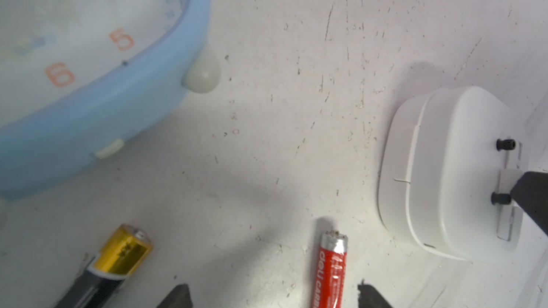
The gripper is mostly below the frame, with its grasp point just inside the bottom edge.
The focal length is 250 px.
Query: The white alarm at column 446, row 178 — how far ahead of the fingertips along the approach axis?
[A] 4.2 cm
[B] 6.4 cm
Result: [A]
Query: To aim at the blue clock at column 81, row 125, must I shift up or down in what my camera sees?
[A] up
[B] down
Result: [A]
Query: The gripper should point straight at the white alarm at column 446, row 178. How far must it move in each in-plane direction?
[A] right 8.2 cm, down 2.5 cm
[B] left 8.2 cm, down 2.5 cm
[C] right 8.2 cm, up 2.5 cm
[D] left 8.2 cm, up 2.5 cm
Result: [C]
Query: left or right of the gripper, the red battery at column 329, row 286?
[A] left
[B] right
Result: [B]
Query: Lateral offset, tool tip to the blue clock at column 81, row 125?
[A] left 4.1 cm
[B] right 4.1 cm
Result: [A]
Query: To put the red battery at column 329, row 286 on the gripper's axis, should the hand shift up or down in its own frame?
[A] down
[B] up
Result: [A]
